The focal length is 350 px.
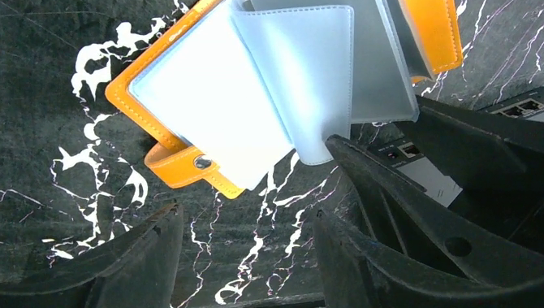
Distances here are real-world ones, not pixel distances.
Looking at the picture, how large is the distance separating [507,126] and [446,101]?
0.106 meters

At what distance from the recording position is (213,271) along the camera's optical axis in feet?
0.922

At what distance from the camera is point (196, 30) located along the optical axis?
153 mm

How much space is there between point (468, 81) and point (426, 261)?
0.161m

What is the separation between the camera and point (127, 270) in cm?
8.3

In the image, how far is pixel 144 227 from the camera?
112 mm

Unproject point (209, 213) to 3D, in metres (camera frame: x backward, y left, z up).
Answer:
(-0.238, 0.043, -0.041)

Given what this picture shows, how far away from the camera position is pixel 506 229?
0.527 ft

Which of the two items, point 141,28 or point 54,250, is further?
point 54,250

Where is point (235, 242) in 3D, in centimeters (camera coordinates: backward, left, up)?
(-26.7, 2.9, -6.8)

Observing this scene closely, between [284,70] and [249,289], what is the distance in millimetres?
225

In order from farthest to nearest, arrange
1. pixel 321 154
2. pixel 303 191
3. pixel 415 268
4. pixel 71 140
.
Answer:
pixel 303 191 > pixel 321 154 > pixel 71 140 > pixel 415 268

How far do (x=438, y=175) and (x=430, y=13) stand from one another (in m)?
0.144

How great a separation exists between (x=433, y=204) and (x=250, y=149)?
9.6cm

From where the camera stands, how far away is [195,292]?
0.946ft

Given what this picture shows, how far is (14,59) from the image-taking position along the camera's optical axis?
0.466 feet

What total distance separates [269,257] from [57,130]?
19.3 cm

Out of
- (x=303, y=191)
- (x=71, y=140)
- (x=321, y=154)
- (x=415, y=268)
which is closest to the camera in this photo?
(x=415, y=268)

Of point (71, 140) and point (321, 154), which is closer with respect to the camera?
point (71, 140)

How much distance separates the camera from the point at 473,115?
0.168m

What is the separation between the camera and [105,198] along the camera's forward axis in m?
0.200

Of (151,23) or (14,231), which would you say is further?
(14,231)

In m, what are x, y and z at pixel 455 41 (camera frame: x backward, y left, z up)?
(-0.174, -0.087, 0.054)
